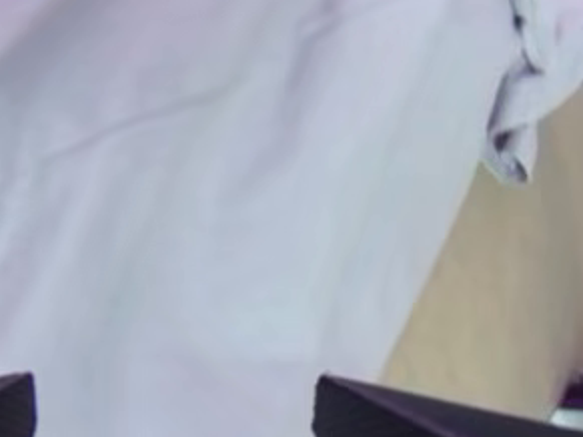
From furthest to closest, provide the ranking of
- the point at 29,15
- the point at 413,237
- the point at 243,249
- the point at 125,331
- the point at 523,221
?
1. the point at 523,221
2. the point at 413,237
3. the point at 243,249
4. the point at 125,331
5. the point at 29,15

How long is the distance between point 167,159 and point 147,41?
4.4 cm

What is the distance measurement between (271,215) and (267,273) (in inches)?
0.97

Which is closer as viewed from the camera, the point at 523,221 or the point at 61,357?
the point at 61,357

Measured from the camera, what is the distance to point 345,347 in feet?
1.09

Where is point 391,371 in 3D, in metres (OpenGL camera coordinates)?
(0.055, -0.081, -0.363)

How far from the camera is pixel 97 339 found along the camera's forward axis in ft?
0.76

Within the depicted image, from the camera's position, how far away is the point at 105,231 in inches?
9.28

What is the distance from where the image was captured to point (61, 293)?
22.2 cm

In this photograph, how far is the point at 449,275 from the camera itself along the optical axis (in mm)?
411

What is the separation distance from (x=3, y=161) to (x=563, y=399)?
1.697 ft

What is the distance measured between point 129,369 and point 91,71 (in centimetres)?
10.7

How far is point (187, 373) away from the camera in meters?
0.26

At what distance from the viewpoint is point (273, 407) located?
0.966 feet

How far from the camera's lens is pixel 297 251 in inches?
11.71

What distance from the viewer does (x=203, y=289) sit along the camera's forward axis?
0.27 m

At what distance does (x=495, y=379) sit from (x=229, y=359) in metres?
0.26

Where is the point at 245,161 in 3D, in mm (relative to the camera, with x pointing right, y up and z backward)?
(-18, 23, -276)

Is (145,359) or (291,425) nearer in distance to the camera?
(145,359)

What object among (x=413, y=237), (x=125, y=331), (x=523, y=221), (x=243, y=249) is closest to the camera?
(x=125, y=331)

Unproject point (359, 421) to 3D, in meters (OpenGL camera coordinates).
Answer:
(0.010, -0.028, -0.092)

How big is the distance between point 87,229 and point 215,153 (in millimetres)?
61

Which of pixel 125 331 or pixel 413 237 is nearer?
pixel 125 331
